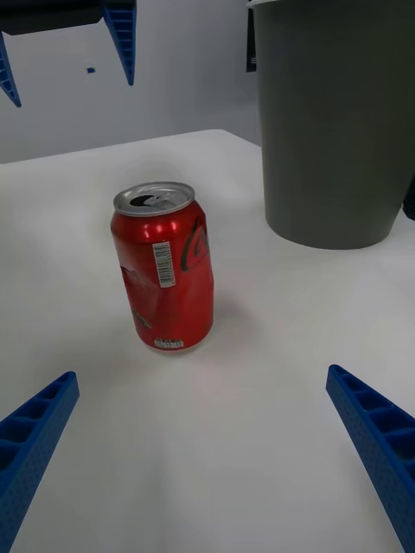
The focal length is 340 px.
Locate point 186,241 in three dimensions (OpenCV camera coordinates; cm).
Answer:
(-1.2, -2.5, 22.7)

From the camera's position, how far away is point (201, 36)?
3.806ft

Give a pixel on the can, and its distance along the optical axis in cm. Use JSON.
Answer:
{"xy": [164, 268], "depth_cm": 23.2}

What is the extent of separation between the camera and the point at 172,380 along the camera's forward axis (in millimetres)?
262

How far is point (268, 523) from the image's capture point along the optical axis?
0.607ft

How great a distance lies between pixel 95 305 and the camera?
335mm

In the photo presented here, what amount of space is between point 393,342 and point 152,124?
1212 millimetres

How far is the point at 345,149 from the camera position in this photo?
0.332m

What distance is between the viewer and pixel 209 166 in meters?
0.692

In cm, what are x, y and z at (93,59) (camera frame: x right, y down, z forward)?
(-35.8, -71.6, 109.2)

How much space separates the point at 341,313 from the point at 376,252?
4.81 inches

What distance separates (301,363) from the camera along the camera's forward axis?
10.87 inches

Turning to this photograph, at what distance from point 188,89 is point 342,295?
1.160m

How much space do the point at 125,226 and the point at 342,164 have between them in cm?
24.0

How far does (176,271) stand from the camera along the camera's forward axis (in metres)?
0.237

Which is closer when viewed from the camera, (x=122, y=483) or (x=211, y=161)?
(x=122, y=483)

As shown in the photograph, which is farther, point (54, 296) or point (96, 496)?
point (54, 296)
